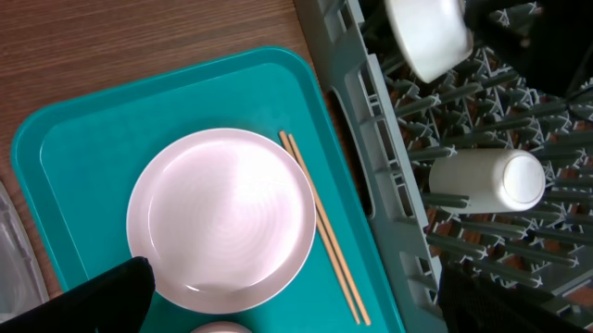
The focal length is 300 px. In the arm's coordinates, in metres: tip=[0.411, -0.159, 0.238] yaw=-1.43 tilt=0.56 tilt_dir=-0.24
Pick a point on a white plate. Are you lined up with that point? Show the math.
White plate: at (220, 226)
Where the gripper would land: (244, 211)
Error right in the picture ≈ -0.024 m
Error up in the picture ≈ -0.015 m
Picture right, in the arm's axes = (cos(yaw), sin(yaw)) = (cos(-1.43), sin(-1.43)) = (0.140, -0.990)
Picture up, in the arm's axes = (-sin(yaw), cos(yaw)) = (0.990, 0.140)
Move = error right · picture right + error up · picture up = -0.024 · (0.140, -0.990) + (-0.015) · (0.990, 0.140) = (-0.018, 0.022) m
Goal = tip + move = (0.411, -0.159) + (-0.018, 0.022) = (0.393, -0.137) m
Distance to move = √((-0.018)² + 0.022²) = 0.028 m
Lined up (within 0.02 m)? 0.028 ≥ 0.02, so no
